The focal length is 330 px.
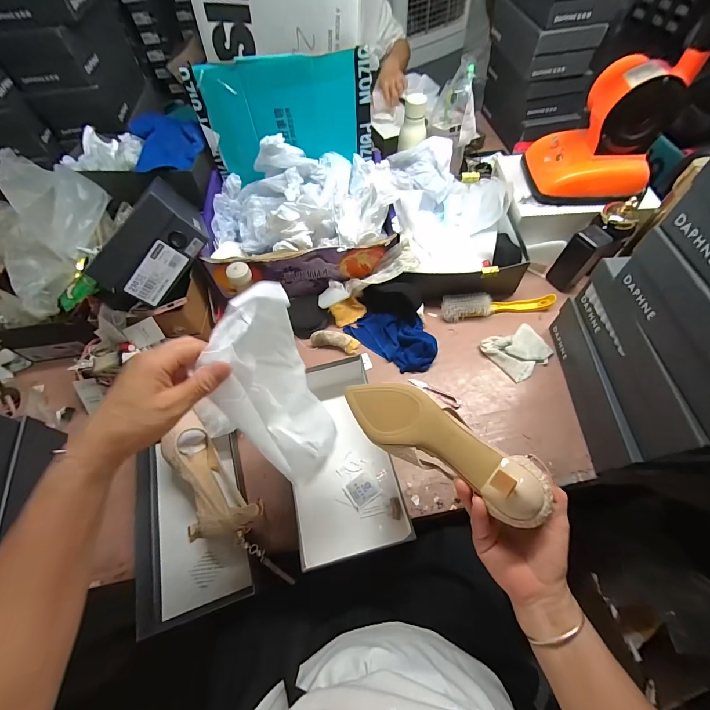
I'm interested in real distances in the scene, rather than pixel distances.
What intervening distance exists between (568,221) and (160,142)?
2.932ft

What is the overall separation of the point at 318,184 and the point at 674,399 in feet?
2.369

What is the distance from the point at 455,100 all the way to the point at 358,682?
0.982 m

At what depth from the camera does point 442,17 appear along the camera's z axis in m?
1.842

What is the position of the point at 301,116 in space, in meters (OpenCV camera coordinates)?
(-0.112, -0.497, 0.697)

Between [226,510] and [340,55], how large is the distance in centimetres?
82.8

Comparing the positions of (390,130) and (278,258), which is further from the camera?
(390,130)

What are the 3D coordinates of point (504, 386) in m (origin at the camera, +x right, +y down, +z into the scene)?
(0.286, 0.061, 0.632)

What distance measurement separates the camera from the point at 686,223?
0.383 metres

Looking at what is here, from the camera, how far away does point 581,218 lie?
27.35 inches

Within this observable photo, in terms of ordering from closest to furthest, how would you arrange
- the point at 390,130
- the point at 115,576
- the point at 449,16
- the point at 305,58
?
the point at 115,576 → the point at 305,58 → the point at 390,130 → the point at 449,16

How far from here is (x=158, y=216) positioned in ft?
1.678

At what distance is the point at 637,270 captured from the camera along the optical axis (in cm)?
45.3

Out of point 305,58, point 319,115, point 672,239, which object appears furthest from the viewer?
point 319,115

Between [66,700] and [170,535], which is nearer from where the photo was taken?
[170,535]

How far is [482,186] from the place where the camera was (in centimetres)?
76.7

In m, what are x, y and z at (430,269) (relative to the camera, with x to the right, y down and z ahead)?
(0.165, -0.188, 0.731)

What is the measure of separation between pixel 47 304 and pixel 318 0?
73.5 centimetres

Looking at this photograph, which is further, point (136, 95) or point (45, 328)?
point (136, 95)

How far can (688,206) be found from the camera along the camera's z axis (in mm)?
379

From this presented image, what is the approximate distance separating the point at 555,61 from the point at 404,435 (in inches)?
39.72

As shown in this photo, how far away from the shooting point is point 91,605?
75.9cm

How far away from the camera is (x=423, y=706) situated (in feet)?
0.922
